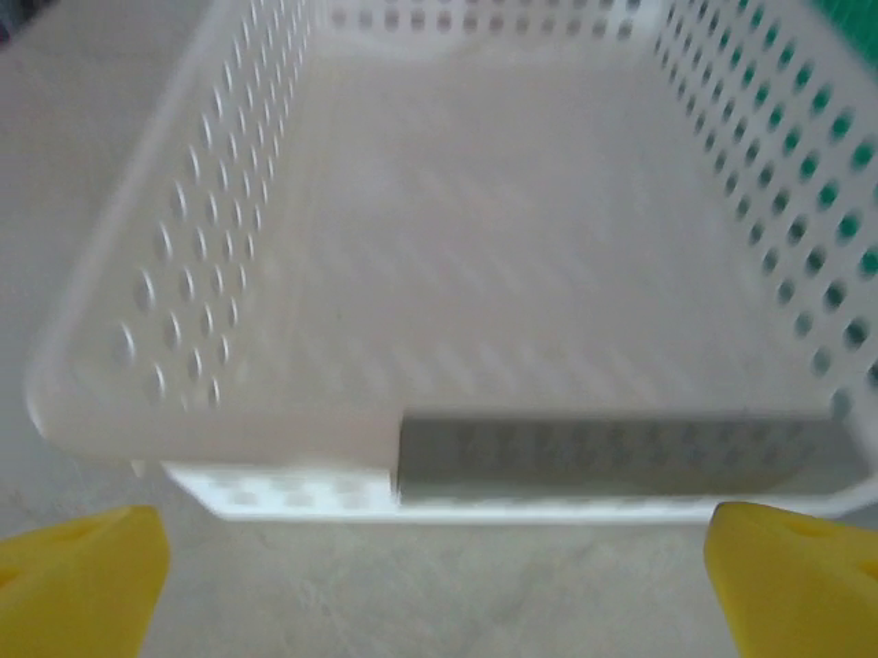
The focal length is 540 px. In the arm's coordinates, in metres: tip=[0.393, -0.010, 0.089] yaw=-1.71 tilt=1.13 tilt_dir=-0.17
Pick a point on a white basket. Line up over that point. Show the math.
White basket: at (388, 211)
Spot straight below the gripper: (435, 534)
Gap right in the image ~ -0.015 m
Gap up in the image ~ 0.154 m
Image right, in the arm's axes = (cos(yaw), sin(yaw)) = (cos(-1.71), sin(-1.71)) = (-0.139, -0.990)
Image up, in the arm's axes = (-sin(yaw), cos(yaw)) = (0.990, -0.139)
Move = gap right * image right + gap up * image up = -0.015 * (-0.139, -0.990) + 0.154 * (0.990, -0.139) = (0.155, -0.007) m
Target = tip + move = (0.393, -0.010) + (0.155, -0.007) = (0.548, -0.017) m
Distance to move = sqrt(0.155**2 + (-0.007)**2) = 0.155 m
Already lined up (within 0.02 m)? 0.155 >= 0.02, so no
